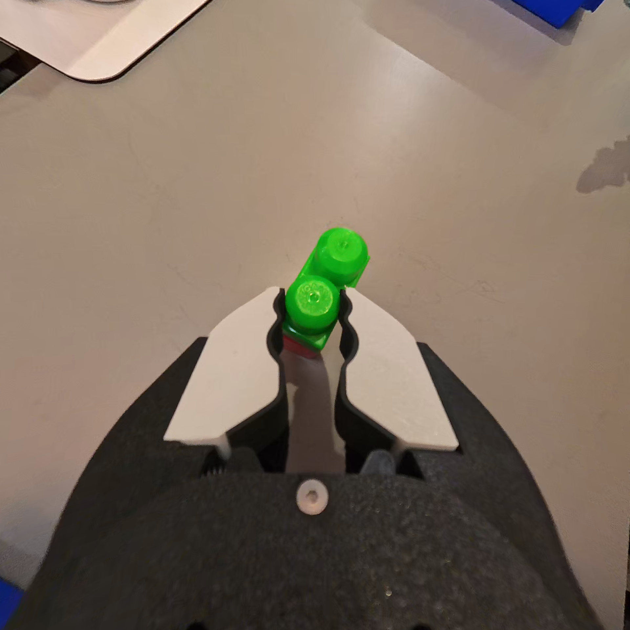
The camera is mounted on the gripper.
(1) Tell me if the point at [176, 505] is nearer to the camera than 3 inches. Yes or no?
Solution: yes
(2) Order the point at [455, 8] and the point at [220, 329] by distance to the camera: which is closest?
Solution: the point at [220, 329]
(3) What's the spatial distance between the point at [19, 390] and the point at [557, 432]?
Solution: 14.8 inches
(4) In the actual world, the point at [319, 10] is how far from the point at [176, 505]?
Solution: 17.4 inches
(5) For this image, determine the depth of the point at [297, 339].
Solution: 5.6 inches
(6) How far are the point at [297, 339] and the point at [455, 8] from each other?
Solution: 18.9 inches
